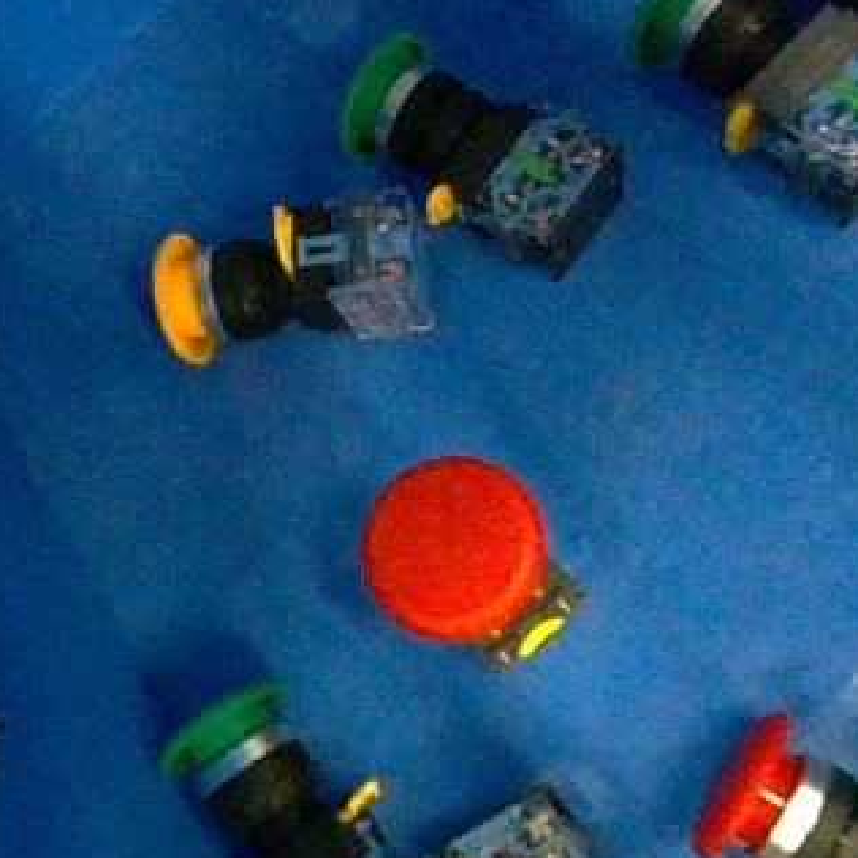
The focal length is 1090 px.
Q: Measure the width of the red button located at (454,541) from the image.
A: I'd put it at 1.4 inches.
Q: How far does the camera sit from the red button located at (454,541)?
A: 8.3 inches.
